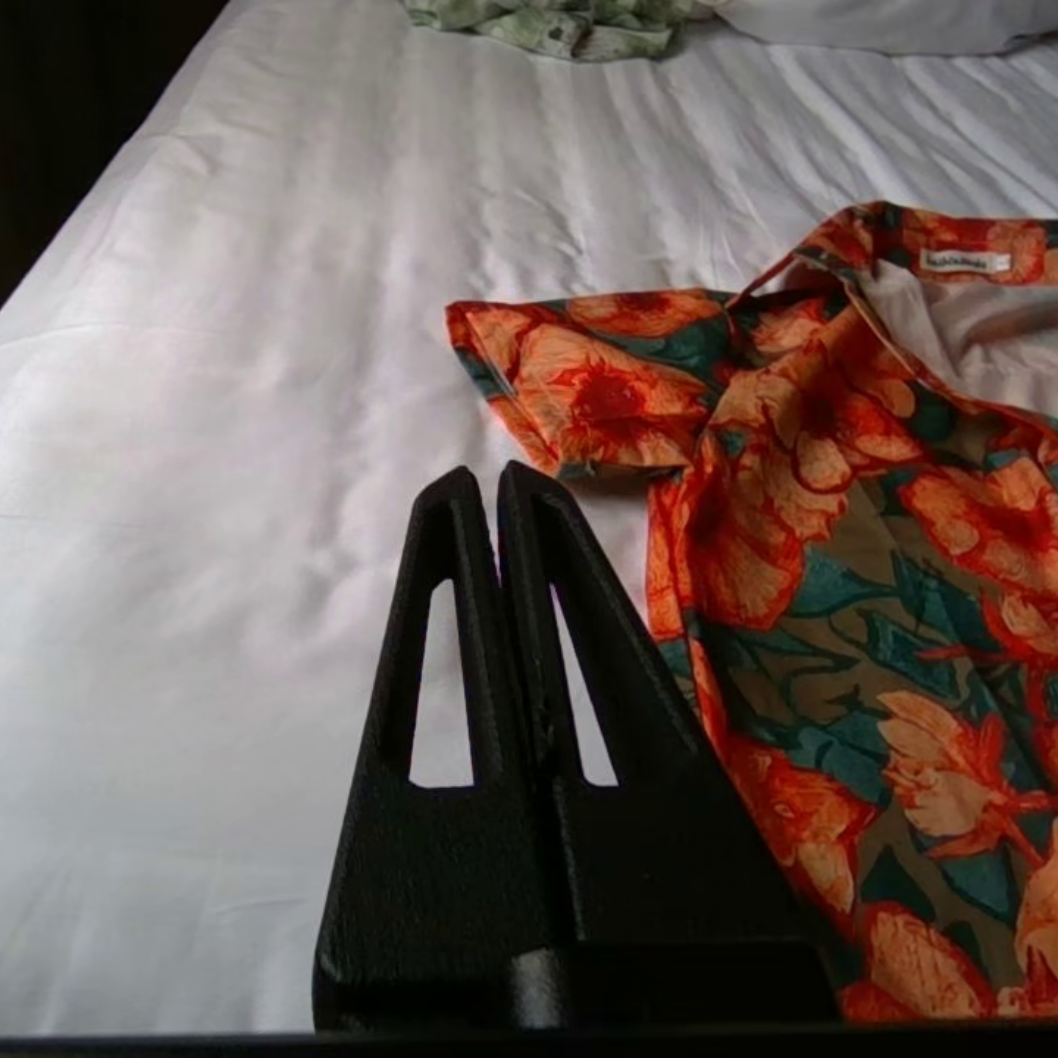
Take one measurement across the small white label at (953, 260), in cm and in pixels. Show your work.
Physical size: about 6.0 cm
Opposite edges: (921, 260), (1011, 262)
Size in pixels = sqrt((1011 - 921)^2 + (262 - 260)^2) = 90 px
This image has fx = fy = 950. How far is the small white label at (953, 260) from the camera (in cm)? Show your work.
Distance from the camera = focal length * physical size / size in pixels = 950 * 6.0 / 90 = 63.3 cm
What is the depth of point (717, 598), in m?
0.389
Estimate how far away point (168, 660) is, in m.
0.327
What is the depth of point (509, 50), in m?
1.009
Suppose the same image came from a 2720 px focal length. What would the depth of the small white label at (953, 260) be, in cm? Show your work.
Distance from the camera = focal length * physical size / size in pixels = 2720 * 6.0 / 90 = 181.3 cm
